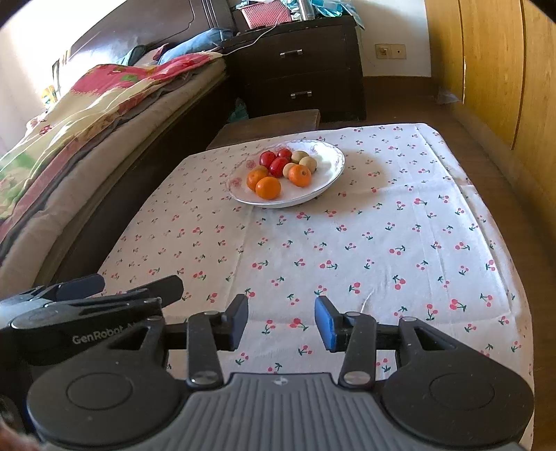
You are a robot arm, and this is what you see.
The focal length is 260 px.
Which object has the greater depth, the cherry-print tablecloth @ (365, 236) or the flowered blanket @ (87, 115)?
Answer:
The flowered blanket
In this photo, does the spot at pixel (178, 321) lie less than 120 millimetres from the point the shot was taken from?
Answer:
No
How far off is the spot at pixel (133, 64) from whoever took this picture?
Answer:
961 millimetres
Depth-wise, how much farther is the spot at pixel (314, 170) than the spot at pixel (447, 393)?
Answer:
345 millimetres
Am I right that the spot at pixel (258, 145) is closer to the camera than the spot at pixel (226, 138), or not?
Answer:
Yes
Work out how far the low brown stool @ (267, 126) is from the camera's viewpoint.
Answer:
592 millimetres
Depth estimate for the spot at pixel (182, 65), please.
Answer:
651 millimetres
